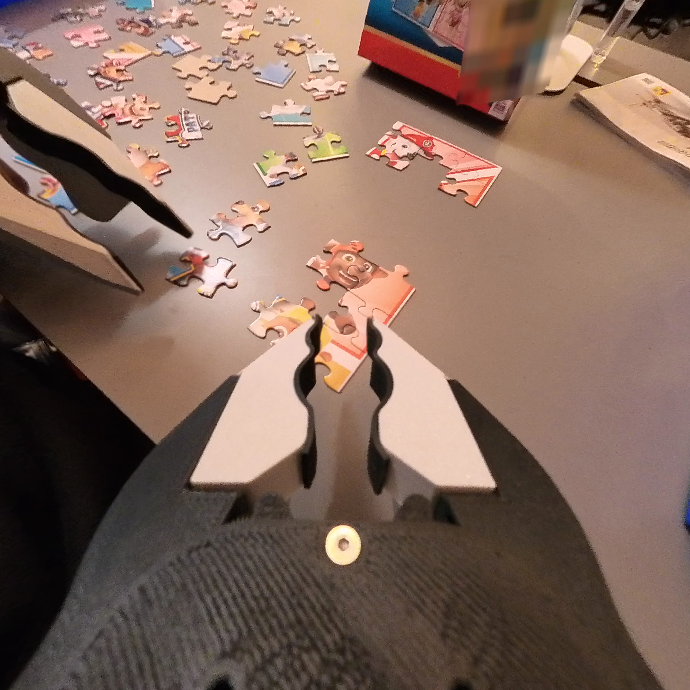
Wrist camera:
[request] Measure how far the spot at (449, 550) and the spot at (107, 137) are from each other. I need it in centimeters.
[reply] Approximately 26.2cm
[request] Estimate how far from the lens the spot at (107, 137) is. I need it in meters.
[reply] Approximately 0.176m
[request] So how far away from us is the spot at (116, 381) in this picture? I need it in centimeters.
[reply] Approximately 17.6cm
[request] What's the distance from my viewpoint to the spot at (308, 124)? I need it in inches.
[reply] Approximately 11.4in
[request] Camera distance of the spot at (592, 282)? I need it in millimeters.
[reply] Approximately 230mm
